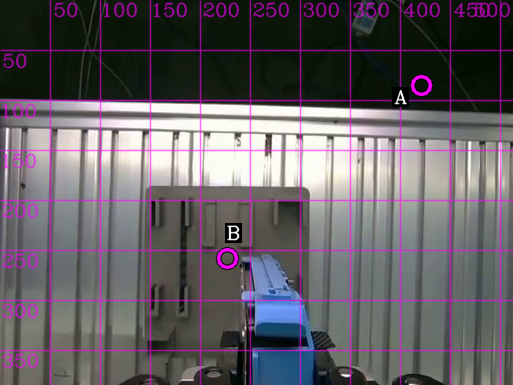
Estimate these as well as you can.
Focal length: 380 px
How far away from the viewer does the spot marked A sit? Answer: Somewhere near 1.336 m.
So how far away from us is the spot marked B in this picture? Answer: Close to 0.469 m.
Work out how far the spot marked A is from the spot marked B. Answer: About 1.160 m, straight-line.
